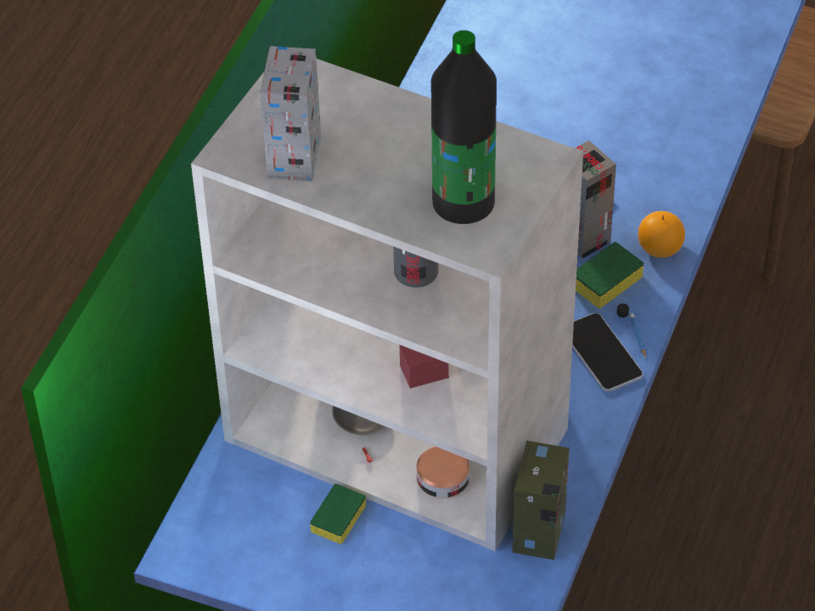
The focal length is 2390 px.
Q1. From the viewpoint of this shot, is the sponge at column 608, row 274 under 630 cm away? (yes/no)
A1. Yes.

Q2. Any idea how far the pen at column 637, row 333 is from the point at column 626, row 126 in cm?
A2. From the pen at column 637, row 333 to the point at column 626, row 126 it is 51 cm.

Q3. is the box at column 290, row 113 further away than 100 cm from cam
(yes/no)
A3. Yes.

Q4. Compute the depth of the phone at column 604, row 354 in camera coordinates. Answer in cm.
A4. Measured from the camera, the phone at column 604, row 354 is 400 cm away.

